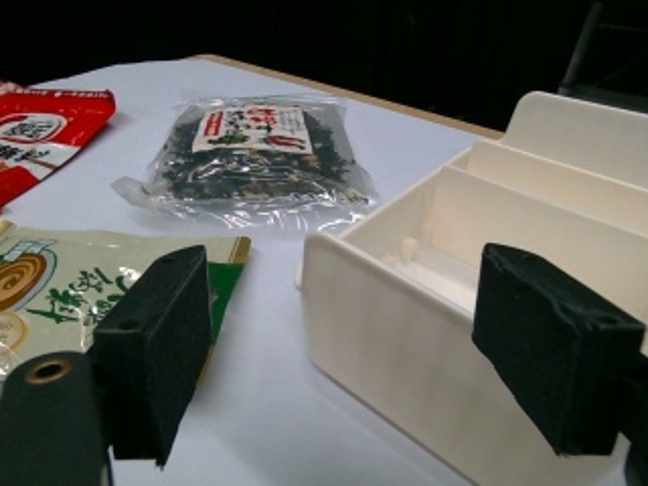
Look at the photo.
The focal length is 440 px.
How far off is the box at pixel (414, 329) from point (422, 371)? -> 2.0 cm
How far off is point (373, 460) from point (77, 217)? -> 27.3 cm
How far off is point (495, 424) from point (61, 98)? -> 51.7 cm
How far off is point (241, 98) from point (367, 418)? -> 39.3 cm
Which is more close to camera, point (495, 424) or point (77, 217)? -> Point (495, 424)
Checking: how far is point (373, 460) from my camera right now? -> 18.9 cm
How far into the scene is point (241, 98), counting from the camera? -> 49.1 cm
